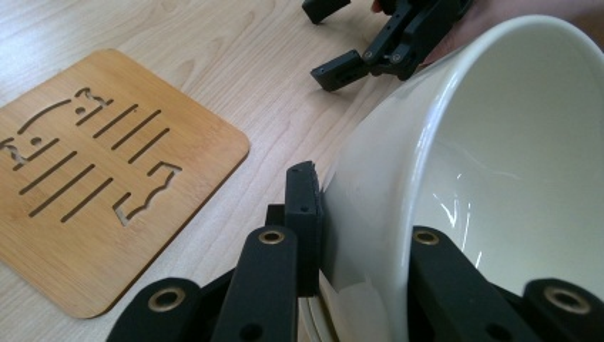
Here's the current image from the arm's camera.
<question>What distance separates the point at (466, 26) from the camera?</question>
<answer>21.6 centimetres</answer>
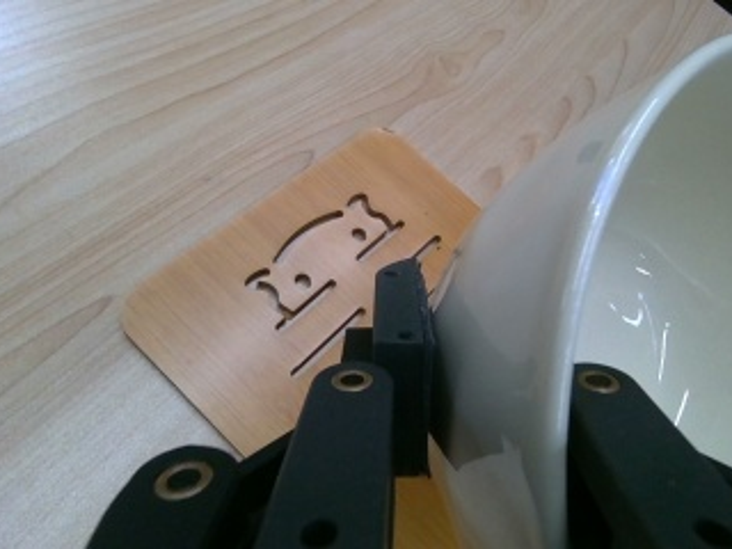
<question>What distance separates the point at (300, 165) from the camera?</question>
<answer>21.1 centimetres</answer>
